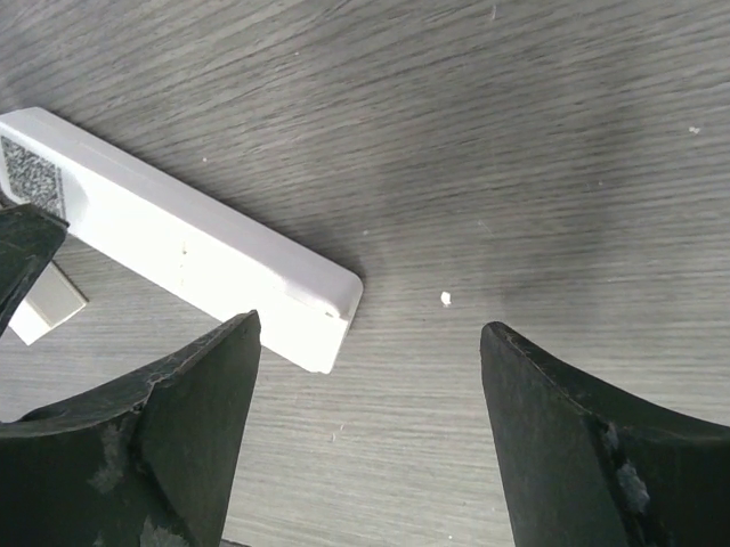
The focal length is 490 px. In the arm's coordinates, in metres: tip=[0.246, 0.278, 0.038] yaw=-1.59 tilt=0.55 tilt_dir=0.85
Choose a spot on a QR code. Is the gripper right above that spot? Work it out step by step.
QR code: at (34, 176)
Where the gripper would land: (399, 291)
Offset right in the image ≈ -0.136 m
Offset up in the image ≈ 0.029 m
Image right, in the arm's axes = (cos(yaw), sin(yaw)) = (cos(-1.59), sin(-1.59)) = (-0.019, -1.000)
Image up, in the arm's axes = (-sin(yaw), cos(yaw)) = (1.000, -0.019)
Move = offset right × image right + offset up × image up = -0.136 × (-0.019, -1.000) + 0.029 × (1.000, -0.019) = (0.032, 0.135) m
Target = tip + move = (0.246, 0.278) + (0.032, 0.135) = (0.278, 0.413) m
Length of the move = √(0.032² + 0.135²) = 0.139 m
Lined up (within 0.02 m)? 0.139 ≥ 0.02, so no
